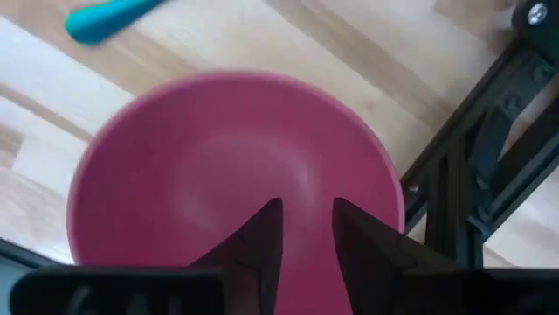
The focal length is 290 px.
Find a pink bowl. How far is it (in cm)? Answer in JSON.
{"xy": [227, 166], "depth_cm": 18.8}
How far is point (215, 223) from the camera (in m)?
0.197
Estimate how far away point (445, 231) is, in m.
0.160
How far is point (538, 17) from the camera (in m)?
0.162
